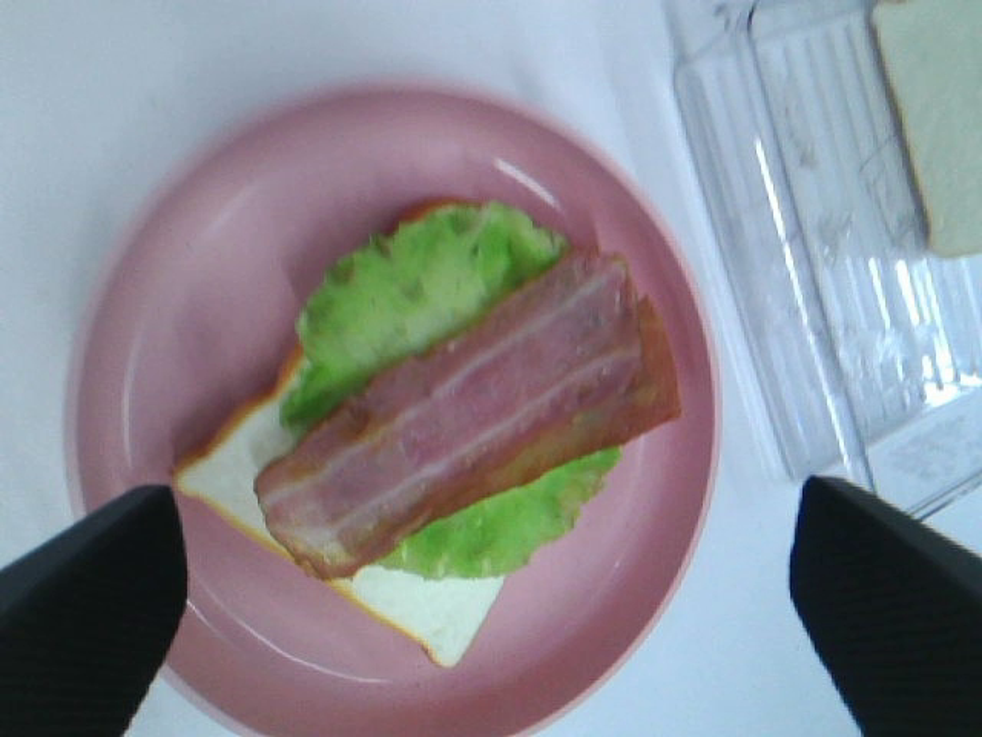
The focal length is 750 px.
[request] Along the camera's axes, how far is it from the sandwich located at (465, 387) to the plate located at (200, 298) in each of left/right, up/down and forward/back?
(A) 8 cm right / 3 cm up / 1 cm back
(B) 8 cm left / 3 cm up / 1 cm back
(C) 8 cm left / 3 cm down / 1 cm back
(D) 8 cm right / 3 cm down / 1 cm back
[reply] (B)
[request] Hey, are your fingertips off to the left of the lettuce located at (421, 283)?
(A) No
(B) Yes
[reply] (A)
[request] Would the fingertips overshoot the lettuce if the gripper advanced 21 cm?
(A) No
(B) Yes
[reply] (B)
